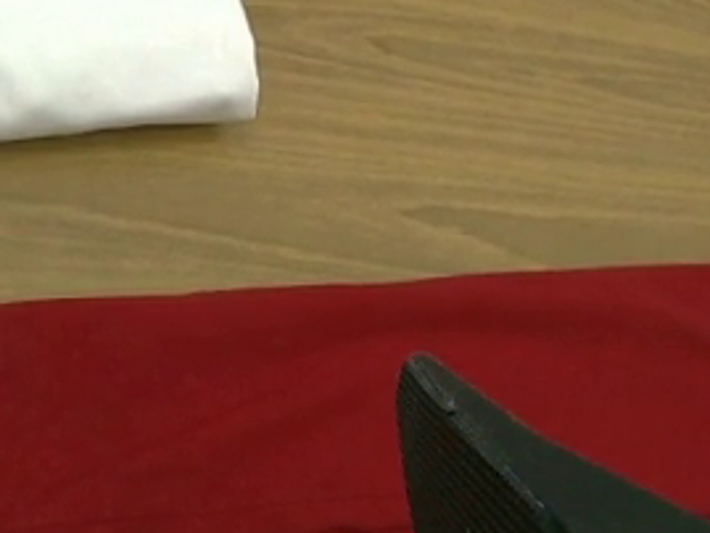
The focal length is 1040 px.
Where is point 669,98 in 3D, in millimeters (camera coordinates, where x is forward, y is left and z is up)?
(558, -160, 87)

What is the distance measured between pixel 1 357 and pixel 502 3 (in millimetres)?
323

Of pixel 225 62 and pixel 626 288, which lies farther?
pixel 626 288

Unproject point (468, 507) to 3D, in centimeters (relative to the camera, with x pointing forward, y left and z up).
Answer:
(11.3, -1.2, -2.6)

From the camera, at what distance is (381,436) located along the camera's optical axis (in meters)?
0.401

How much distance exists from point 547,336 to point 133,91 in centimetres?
20.1

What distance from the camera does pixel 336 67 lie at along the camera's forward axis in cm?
48.4

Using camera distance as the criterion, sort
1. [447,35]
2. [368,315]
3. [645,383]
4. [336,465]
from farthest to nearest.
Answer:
[447,35] → [645,383] → [368,315] → [336,465]

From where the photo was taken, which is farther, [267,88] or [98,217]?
[267,88]

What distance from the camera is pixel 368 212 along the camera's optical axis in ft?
1.488

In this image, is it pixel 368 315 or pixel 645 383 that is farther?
pixel 645 383

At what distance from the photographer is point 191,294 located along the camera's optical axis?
1.302 ft

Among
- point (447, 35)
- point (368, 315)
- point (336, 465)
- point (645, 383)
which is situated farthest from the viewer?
point (447, 35)

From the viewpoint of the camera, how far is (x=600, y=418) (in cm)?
44.6

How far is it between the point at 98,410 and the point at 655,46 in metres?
0.368

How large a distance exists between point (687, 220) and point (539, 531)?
45.7 centimetres

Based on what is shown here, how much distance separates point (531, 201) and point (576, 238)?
0.086ft

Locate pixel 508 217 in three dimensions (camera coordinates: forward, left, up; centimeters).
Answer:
(48.1, -6.8, 2.2)

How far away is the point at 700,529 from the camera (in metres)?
0.090

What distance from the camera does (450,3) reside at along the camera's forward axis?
53.2cm

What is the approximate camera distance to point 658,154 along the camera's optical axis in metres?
0.536

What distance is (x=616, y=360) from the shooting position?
460mm

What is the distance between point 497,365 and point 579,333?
44mm
